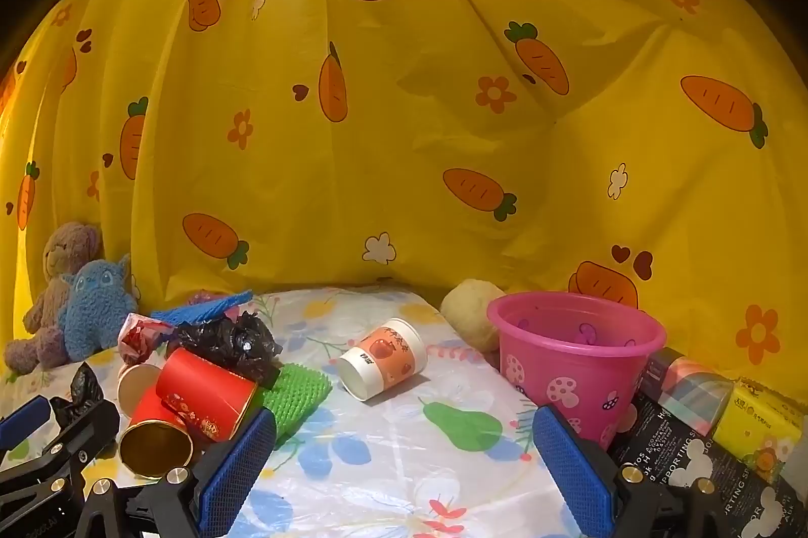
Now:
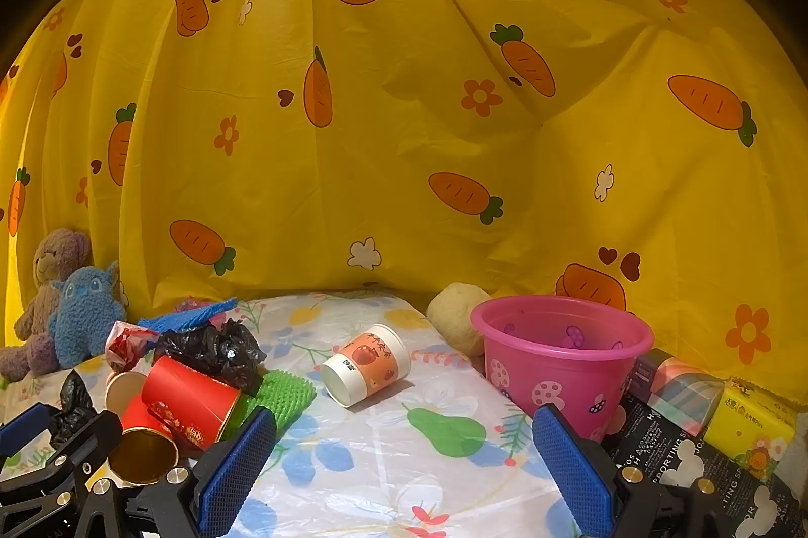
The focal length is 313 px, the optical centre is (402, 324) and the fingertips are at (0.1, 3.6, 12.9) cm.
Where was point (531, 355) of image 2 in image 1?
[546, 350]
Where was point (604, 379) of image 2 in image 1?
[617, 376]
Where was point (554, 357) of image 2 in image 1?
[568, 353]
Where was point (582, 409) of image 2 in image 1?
[596, 405]
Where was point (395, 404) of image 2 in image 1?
[411, 398]
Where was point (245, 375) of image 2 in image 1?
[262, 368]
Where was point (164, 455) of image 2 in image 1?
[177, 448]
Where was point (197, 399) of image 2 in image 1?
[213, 391]
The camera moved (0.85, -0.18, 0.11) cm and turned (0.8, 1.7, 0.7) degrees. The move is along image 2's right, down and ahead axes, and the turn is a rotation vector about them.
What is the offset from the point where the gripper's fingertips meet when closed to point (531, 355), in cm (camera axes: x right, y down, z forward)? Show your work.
In image 1: (546, 350)
Lens distortion: small
With the camera's turn undone = (546, 350) rotated by (-0.8, -1.7, -0.7) degrees = (535, 352)
Disparity in x = 535 - 531 = 4 px, too small to triangulate
Estimated depth: about 28.6 cm
Right of the camera: about 12.6 cm
Down from the camera: about 3.0 cm
Offset = (right, down, depth) - fingertips = (12.6, 3.0, 28.6) - (0.1, 3.6, 12.9) = (12.5, -0.6, 15.7) cm
Is that point where the fingertips would close? no
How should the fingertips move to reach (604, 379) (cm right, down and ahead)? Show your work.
In image 1: (617, 376)
Lens distortion: too large to triangulate
Estimated depth: about 26.6 cm
Right of the camera: about 20.6 cm
Down from the camera: about 5.6 cm
Offset = (right, down, depth) - fingertips = (20.6, 5.6, 26.6) - (0.1, 3.6, 12.9) = (20.5, 2.0, 13.7) cm
Is that point where the fingertips would close? no
